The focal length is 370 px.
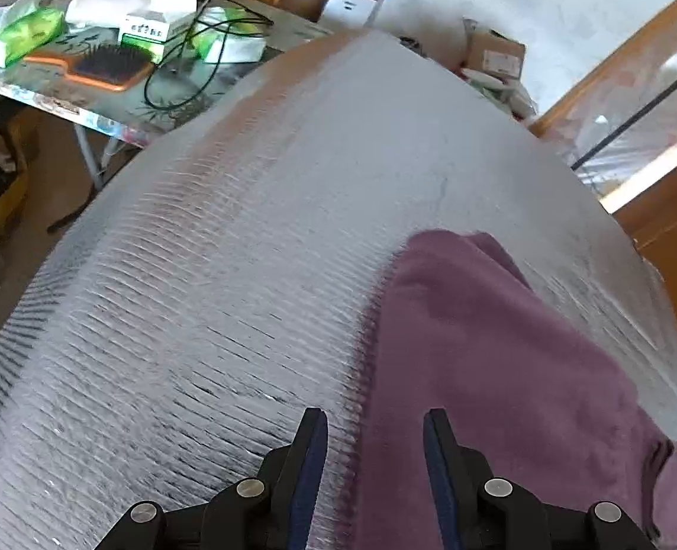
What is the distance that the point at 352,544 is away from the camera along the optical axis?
0.388ft

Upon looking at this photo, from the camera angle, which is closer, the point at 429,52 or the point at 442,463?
the point at 442,463

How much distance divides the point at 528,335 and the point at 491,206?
158 millimetres

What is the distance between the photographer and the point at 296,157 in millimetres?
226

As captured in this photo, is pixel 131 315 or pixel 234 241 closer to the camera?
pixel 131 315

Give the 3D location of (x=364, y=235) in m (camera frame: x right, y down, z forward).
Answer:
(0.015, -0.023, 0.214)

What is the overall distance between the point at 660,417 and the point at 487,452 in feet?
1.227

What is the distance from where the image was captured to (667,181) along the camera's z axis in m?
1.326

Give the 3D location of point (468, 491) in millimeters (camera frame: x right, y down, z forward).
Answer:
(29, 49, 69)

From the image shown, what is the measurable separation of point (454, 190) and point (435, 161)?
0.034m

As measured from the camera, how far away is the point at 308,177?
220mm

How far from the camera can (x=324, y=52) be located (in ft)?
1.129

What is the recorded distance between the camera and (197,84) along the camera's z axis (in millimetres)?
440

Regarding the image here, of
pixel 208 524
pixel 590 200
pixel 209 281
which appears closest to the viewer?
pixel 208 524

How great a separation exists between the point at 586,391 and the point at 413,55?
0.497 meters

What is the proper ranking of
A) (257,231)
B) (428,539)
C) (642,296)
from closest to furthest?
1. (428,539)
2. (257,231)
3. (642,296)

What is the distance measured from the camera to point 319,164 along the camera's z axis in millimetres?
232

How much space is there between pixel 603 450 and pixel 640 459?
12.3 cm

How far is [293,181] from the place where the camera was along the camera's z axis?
213mm

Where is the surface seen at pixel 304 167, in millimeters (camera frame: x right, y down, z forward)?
(-22, -68, 224)

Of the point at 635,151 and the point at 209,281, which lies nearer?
the point at 209,281

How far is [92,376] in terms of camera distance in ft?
0.381

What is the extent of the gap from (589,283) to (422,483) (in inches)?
13.17
